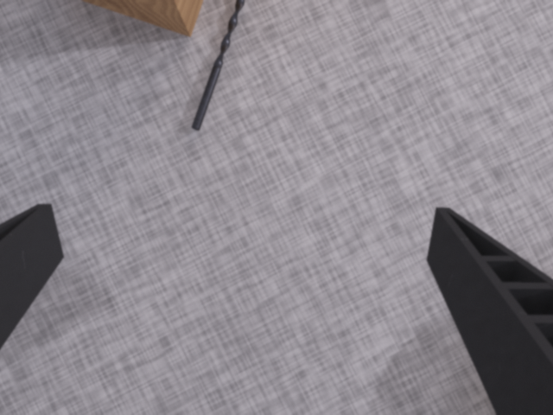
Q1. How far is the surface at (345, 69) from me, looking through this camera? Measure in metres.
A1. 0.195 m.

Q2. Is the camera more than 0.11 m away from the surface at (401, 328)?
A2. Yep.

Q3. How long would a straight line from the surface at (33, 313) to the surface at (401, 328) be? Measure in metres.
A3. 0.151 m.

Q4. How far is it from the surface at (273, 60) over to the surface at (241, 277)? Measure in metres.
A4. 0.091 m.

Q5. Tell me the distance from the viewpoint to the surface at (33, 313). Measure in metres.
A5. 0.191 m.

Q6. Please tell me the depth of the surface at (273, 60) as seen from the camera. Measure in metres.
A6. 0.195 m.

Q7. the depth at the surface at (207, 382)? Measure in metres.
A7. 0.191 m.

